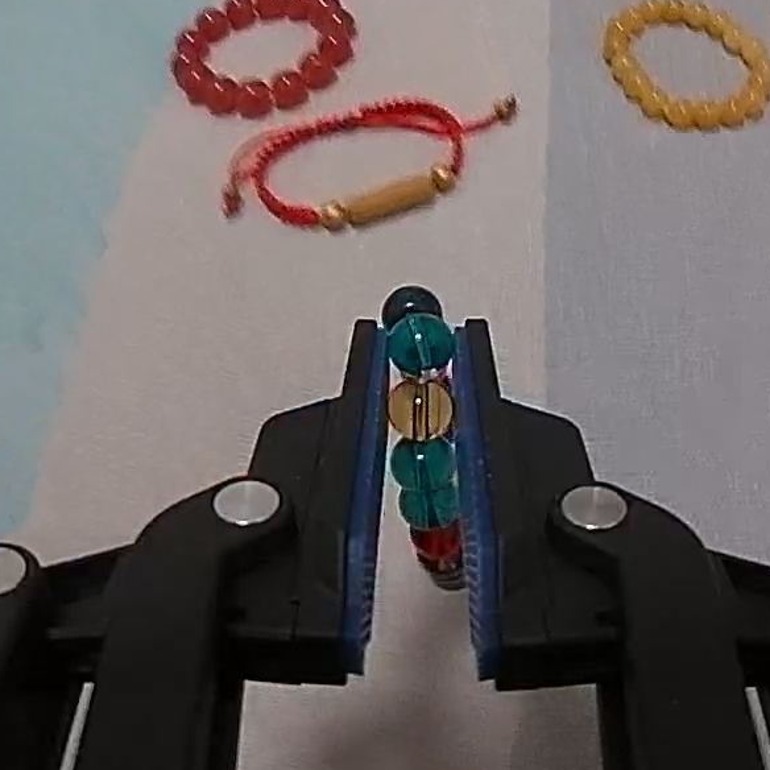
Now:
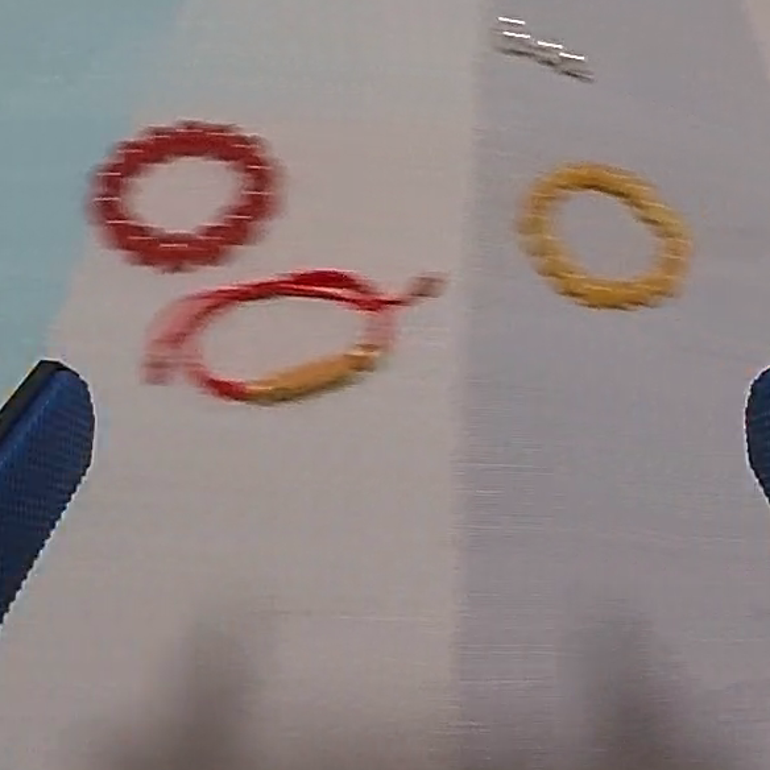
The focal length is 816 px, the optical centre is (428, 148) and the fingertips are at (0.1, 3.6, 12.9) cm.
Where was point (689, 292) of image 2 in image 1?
out of view
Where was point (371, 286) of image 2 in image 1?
[452, 113]
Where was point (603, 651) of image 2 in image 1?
[707, 439]
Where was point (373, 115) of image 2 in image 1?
out of view
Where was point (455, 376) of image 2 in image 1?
[542, 192]
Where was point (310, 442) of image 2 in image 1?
[393, 257]
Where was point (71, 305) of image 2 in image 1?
[148, 154]
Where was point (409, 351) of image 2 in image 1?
[493, 171]
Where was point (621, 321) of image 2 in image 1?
[710, 140]
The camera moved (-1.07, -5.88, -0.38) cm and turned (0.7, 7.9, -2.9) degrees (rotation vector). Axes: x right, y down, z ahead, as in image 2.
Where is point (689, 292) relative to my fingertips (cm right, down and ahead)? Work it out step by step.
Same point in image 1: out of view, so can't triangulate
Depth by eye ≈ 29.5 cm
Right of the camera ≈ 9.9 cm
Down from the camera ≈ 5.4 cm
Offset = (right, down, depth) − fingertips = (9.9, 5.4, 29.5) − (0.1, 3.6, 12.9) = (9.8, 1.8, 16.6) cm
Between the fingers? no
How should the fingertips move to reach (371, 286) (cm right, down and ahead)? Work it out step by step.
Same point in image 1: (452, 113)
Lens distortion: small
Corrected for the turn = (452, 113) rotated by (-0.7, -7.9, 2.9) degrees = (341, 121)
Shift in y = 121 − 286 = -165 px
Pixels from centre = 121 − 148 = -27 px
Depth = (focal length × move down − pixels from centre × move ahead) ÷ shift = (816 × (-5.88) − (-27) × (-0.38)) ÷ (-165) = (-4798.08 − 10.26) ÷ (-165) = -4808.34 ÷ (-165) = 29.1 cm
Right of the camera = (x − centre x) × depth ÷ focal length = (371 − 428) × 29.1 ÷ 816 = -2.0 cm
Down from the camera = (y − centre y) × depth ÷ focal length = (286 − 148) × 29.1 ÷ 816 = 4.9 cm
Offset = (right, down, depth) − fingertips = (-2.0, 4.9, 29.1) − (0.1, 3.6, 12.9) = (-2.1, 1.3, 16.2) cm
Between the fingers? no
